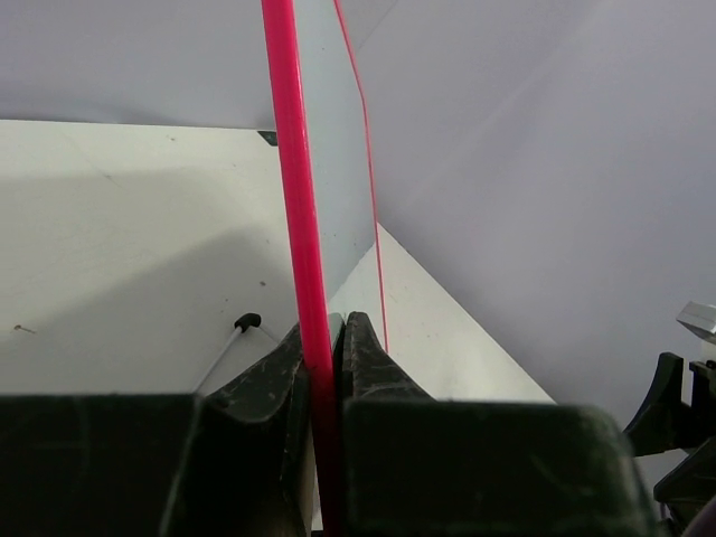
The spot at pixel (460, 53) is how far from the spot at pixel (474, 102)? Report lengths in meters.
0.081 meters.
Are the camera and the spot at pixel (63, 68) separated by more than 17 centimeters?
Yes.
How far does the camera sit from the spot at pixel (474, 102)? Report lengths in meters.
0.717 meters.
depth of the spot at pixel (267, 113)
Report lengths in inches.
27.0 inches.
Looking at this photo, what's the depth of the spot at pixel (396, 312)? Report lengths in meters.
0.566 meters.
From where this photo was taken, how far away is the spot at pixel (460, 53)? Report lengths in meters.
0.704 meters.
